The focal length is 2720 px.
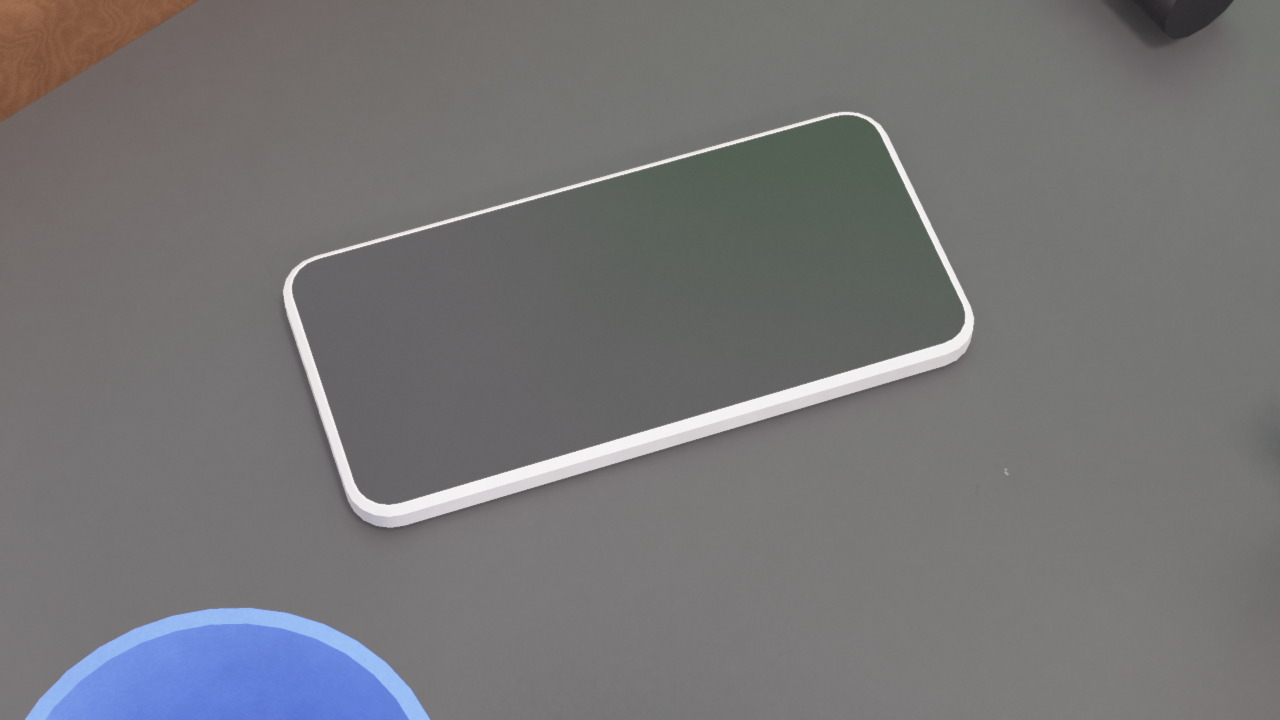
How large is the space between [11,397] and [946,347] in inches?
8.27

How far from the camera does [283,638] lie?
1.543 ft

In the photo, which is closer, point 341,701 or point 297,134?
point 341,701

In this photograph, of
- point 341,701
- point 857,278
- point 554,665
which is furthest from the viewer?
point 857,278

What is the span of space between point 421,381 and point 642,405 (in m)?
0.049

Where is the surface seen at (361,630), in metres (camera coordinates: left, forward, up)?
(0.059, 0.580, -0.058)

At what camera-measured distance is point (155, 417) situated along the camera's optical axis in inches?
23.91

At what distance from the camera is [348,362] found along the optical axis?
606 mm

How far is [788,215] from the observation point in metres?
0.627

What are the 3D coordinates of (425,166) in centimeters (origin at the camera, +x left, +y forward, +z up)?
(5.1, 64.4, 4.6)

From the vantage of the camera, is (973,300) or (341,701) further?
(973,300)

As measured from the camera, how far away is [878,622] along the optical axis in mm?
582

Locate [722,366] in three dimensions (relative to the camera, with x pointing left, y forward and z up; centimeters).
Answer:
(-1.8, 60.6, -0.1)

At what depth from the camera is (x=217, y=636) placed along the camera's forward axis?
47.1 cm

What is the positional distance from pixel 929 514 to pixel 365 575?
12.4cm

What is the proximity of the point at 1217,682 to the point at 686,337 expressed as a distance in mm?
138

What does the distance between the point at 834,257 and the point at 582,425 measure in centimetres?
7.3

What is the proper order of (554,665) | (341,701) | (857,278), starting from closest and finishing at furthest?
(341,701)
(554,665)
(857,278)

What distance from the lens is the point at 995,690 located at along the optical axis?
1.883 ft

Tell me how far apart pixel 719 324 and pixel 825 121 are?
6.3cm

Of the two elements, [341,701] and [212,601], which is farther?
[212,601]

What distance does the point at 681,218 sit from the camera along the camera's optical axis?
0.627 metres

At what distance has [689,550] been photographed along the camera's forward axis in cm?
59.1
